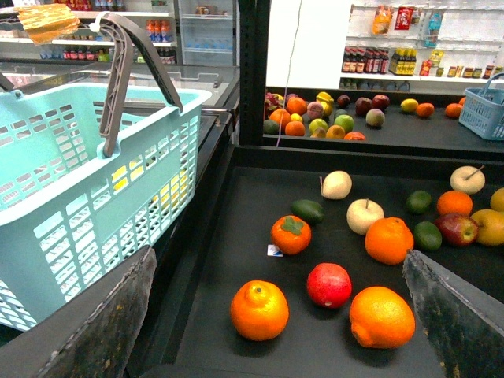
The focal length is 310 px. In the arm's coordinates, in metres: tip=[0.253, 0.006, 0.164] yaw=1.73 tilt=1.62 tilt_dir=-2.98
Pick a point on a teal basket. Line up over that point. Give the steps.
Teal basket: pixel (86, 181)
Going straight down, the gripper lands: below the picture
Offset right in the picture ≈ -0.151 m
Offset up in the picture ≈ 0.165 m
Picture right, in the arm's axes = (cos(yaw), sin(yaw)) = (cos(1.73), sin(1.73)) = (-0.159, 0.987)
Picture up, in the arm's axes = (-sin(yaw), cos(yaw)) = (-0.987, -0.159)
Move = offset right × picture right + offset up × picture up = -0.151 × (-0.159, 0.987) + 0.165 × (-0.987, -0.159) = (-0.139, -0.175) m
Goal = tip + move = (0.253, 0.006) + (-0.139, -0.175) = (0.114, -0.169) m
Distance to move = √((-0.139)² + (-0.175)²) = 0.223 m
Already lined up (within 0.02 m)? 0.223 ≥ 0.02, so no
